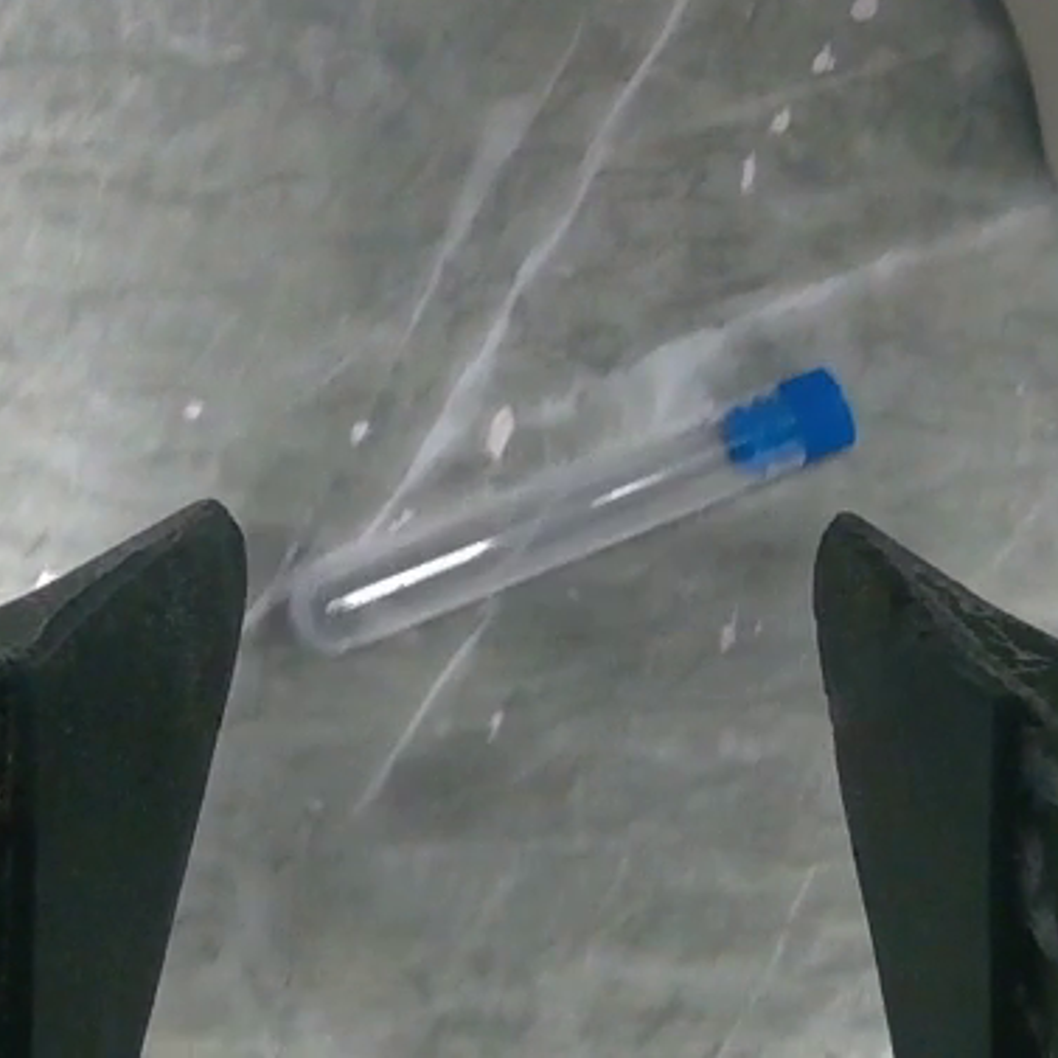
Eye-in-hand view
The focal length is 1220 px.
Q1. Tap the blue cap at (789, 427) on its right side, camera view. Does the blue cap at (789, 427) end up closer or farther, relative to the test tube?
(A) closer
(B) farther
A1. (A)

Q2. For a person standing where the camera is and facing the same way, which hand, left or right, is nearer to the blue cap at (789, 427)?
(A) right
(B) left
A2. (A)

